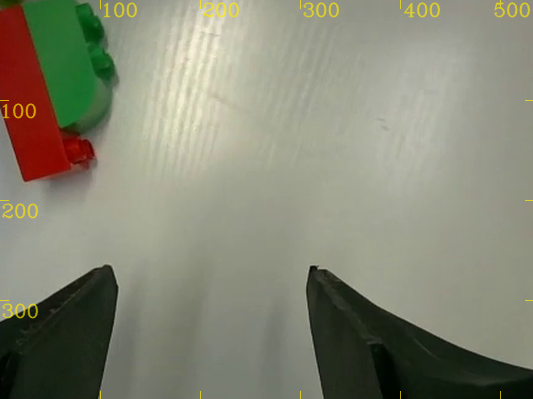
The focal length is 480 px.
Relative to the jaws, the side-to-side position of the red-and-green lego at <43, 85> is 0.062 metres left.
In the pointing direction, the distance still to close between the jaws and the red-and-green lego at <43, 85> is 0.070 metres.
